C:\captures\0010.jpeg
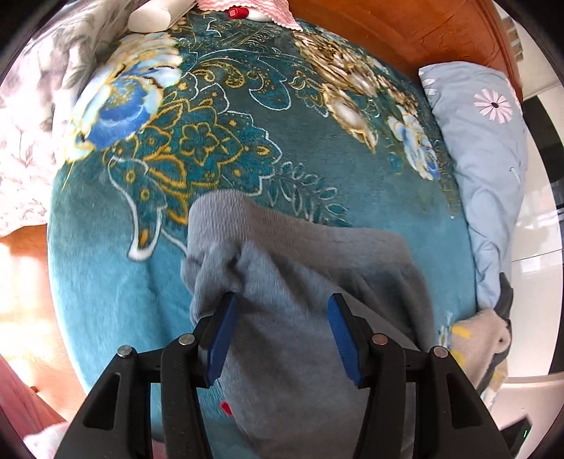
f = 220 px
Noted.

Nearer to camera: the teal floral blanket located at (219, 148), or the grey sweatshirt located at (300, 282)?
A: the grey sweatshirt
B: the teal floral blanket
A
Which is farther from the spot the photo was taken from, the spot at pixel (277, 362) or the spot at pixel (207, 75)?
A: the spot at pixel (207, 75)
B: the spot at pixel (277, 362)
A
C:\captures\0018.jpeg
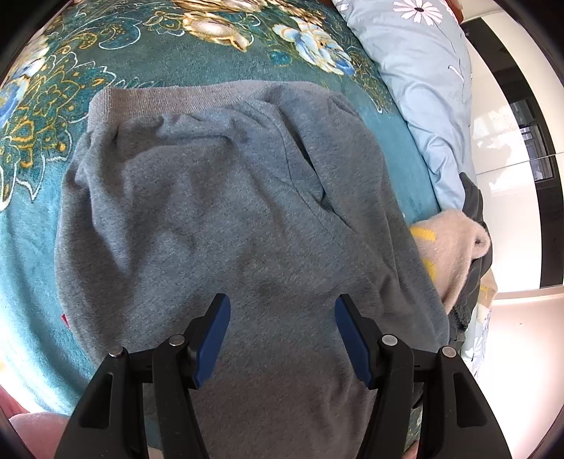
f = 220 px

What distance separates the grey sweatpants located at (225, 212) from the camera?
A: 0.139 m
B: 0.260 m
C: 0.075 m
A
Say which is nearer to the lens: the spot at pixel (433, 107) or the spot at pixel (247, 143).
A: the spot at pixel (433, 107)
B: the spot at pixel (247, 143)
B
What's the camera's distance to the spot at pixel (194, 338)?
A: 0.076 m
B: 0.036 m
A
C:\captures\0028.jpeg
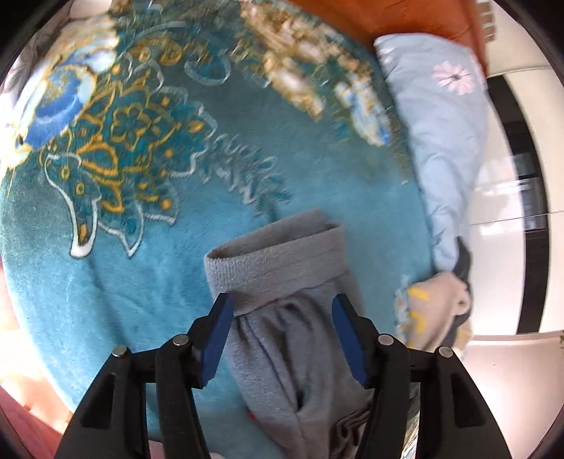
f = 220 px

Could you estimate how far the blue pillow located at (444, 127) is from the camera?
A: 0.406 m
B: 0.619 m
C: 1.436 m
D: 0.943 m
A
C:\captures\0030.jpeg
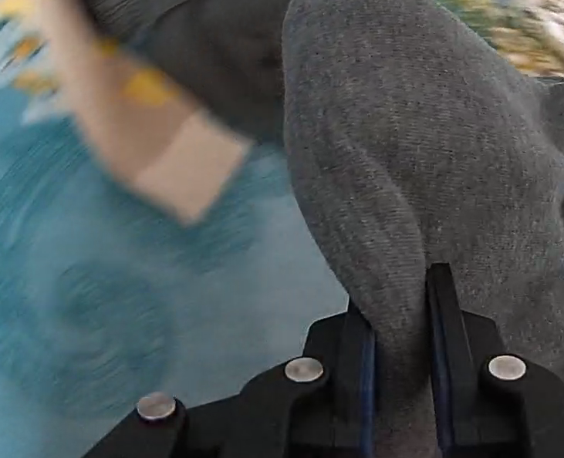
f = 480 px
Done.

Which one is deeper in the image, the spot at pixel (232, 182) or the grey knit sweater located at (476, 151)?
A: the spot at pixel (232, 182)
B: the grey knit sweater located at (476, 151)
A
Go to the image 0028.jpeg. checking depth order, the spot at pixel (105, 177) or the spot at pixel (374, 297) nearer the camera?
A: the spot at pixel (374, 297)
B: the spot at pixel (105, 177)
B
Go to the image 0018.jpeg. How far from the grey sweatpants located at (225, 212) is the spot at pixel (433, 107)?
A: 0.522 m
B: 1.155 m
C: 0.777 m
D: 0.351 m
A
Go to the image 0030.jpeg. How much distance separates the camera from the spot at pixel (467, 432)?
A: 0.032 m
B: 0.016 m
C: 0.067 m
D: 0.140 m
C
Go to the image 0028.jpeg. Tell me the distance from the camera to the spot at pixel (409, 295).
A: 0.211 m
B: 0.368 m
B
